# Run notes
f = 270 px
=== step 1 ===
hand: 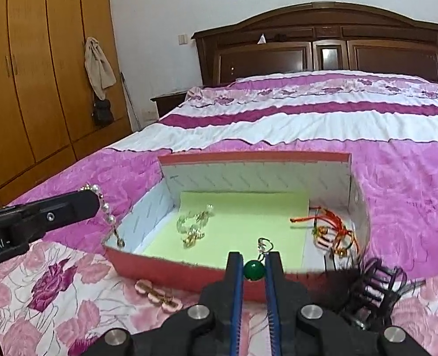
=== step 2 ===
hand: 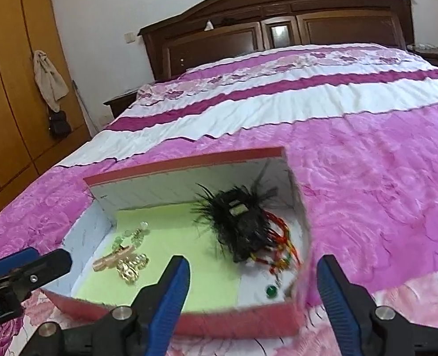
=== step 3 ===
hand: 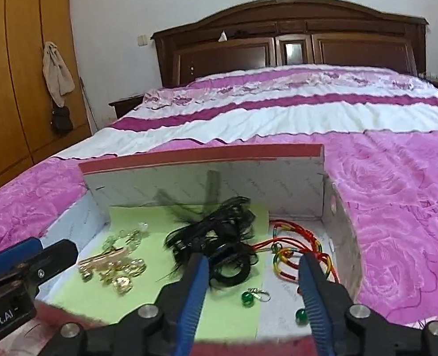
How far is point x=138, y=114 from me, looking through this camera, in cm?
115.4
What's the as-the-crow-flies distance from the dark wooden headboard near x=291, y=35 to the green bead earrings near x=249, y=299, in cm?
187.6
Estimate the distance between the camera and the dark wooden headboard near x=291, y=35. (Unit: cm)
164.9
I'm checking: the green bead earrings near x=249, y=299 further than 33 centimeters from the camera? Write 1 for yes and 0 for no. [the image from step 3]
0
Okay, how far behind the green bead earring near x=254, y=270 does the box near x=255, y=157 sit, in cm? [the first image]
22.9
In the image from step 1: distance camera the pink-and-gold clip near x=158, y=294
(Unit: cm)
25.9
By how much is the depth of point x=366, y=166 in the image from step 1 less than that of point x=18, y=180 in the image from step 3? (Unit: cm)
15.1
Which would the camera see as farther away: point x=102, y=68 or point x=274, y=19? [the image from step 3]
point x=102, y=68
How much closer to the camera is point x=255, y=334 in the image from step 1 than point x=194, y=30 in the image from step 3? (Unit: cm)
160.7
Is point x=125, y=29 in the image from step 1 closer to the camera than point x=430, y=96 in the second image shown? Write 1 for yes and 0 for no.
0
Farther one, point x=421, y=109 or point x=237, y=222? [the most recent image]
point x=421, y=109
